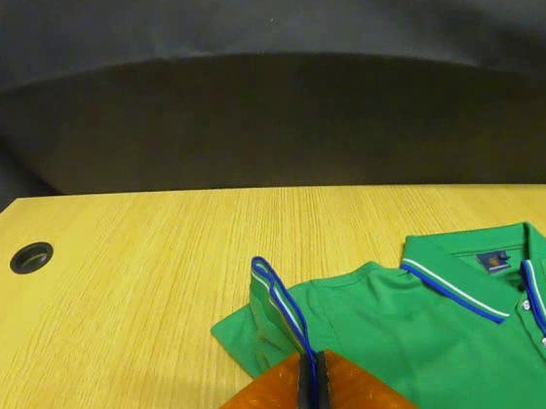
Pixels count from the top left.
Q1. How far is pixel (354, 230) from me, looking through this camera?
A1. Its depth is about 259 mm.

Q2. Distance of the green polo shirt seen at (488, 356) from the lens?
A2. Somewhere near 138 mm.

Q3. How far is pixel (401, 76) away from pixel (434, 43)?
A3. I'd say 51 mm.

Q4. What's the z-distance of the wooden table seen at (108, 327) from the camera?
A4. That's 179 mm.

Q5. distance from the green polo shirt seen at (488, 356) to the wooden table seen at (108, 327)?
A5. They're about 254 mm apart.

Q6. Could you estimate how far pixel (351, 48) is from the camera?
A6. Estimated at 230 mm.

